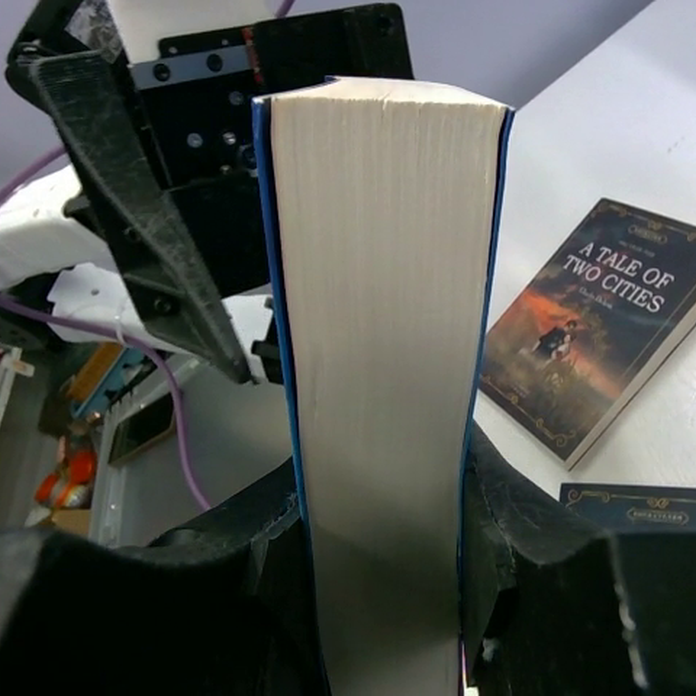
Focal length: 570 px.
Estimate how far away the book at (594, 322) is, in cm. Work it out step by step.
Actual size ≈ 20.5 cm
Edges: (513, 418), (680, 223)
Size in the image = sqrt((680 - 513)^2 + (418 - 223)^2) = 257 px
Distance from the camera = focal length * actual size / size in the image = 570 * 20.5 / 257 = 45.5 cm
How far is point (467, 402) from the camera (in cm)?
8.7
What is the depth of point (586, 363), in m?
0.450
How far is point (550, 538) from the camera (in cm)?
6.9
